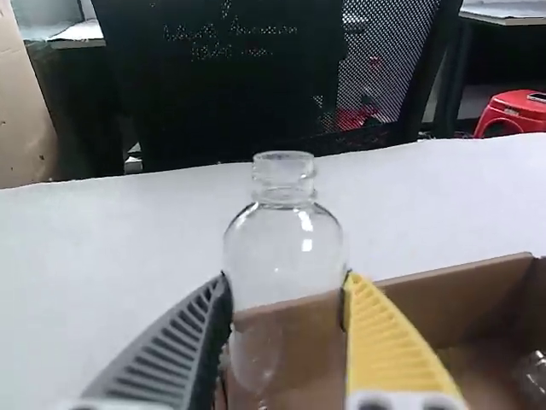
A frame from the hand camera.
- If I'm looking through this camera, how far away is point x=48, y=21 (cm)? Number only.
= 152.3
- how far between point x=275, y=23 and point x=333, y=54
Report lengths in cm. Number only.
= 8.8
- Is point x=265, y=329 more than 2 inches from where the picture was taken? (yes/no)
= Yes
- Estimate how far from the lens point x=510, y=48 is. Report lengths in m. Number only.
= 1.743
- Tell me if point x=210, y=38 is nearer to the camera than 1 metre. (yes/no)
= Yes
